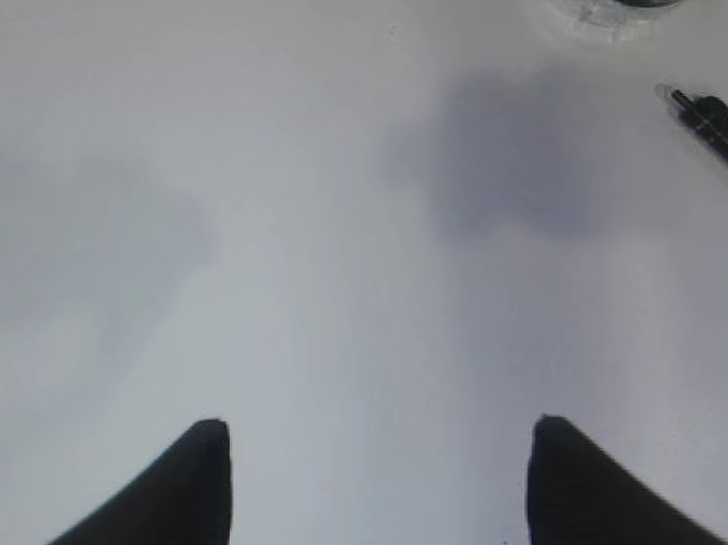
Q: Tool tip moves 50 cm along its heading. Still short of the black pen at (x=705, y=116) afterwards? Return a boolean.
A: False
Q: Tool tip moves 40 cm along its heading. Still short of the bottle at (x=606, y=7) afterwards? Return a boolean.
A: False
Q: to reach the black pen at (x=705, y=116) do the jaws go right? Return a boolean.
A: True
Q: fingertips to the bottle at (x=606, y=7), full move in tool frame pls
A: Right by 0.097 m, up by 0.078 m and forward by 0.211 m
